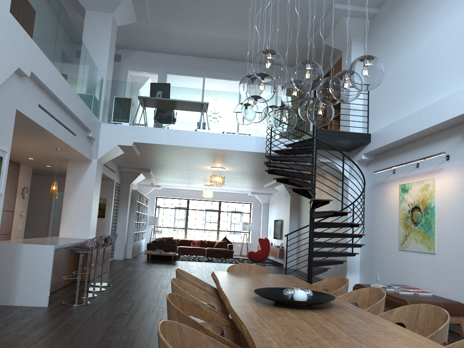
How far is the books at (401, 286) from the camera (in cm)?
674.5
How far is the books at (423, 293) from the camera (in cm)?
610.2
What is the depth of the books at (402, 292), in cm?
609.8
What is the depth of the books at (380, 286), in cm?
666.2
